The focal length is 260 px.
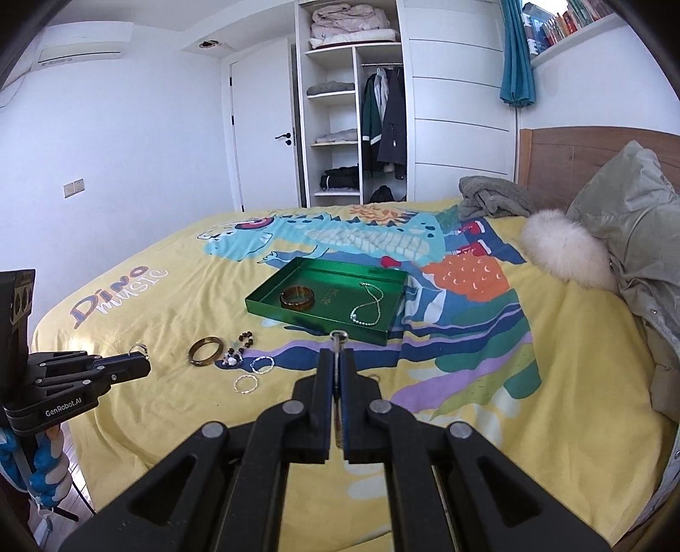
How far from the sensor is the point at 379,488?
0.224 meters

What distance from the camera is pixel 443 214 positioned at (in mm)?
1069

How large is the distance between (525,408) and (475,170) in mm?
1604

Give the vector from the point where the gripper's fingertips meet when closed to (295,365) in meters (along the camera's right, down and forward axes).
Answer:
(-0.068, 0.093, 0.277)

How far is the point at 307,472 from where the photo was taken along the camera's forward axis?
248 millimetres

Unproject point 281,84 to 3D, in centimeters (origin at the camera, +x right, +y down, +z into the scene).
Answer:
(-47.7, -176.0, 173.7)

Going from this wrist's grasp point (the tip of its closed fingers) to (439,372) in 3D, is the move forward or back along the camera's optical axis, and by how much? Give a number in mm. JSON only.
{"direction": "forward", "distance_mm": 230}

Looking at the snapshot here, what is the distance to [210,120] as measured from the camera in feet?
6.678

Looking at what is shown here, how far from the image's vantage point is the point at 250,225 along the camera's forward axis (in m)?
1.135

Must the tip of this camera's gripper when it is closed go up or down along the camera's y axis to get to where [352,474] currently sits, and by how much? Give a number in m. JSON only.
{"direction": "down", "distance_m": 0.181}

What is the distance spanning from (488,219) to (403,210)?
18.97 inches

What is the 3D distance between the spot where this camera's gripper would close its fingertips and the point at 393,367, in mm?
295

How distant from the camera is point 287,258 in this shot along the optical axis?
0.764 metres

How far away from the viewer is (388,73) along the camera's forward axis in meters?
1.355

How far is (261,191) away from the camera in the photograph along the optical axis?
243.5 cm

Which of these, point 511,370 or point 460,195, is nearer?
point 511,370

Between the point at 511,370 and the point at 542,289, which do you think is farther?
the point at 542,289

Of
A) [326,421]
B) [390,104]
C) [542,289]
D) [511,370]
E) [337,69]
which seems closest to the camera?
[326,421]

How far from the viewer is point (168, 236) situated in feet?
3.926

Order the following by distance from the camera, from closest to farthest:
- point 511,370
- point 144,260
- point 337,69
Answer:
point 511,370 → point 144,260 → point 337,69

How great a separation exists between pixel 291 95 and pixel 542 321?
7.615ft

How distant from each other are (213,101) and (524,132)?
2732 millimetres

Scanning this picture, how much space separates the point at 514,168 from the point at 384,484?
181.8 cm

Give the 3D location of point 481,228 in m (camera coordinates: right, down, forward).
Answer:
(0.475, -0.189, 0.747)

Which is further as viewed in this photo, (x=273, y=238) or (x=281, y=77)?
(x=281, y=77)

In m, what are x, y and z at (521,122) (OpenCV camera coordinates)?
(1.161, -1.027, 1.080)

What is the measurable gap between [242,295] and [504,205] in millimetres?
880
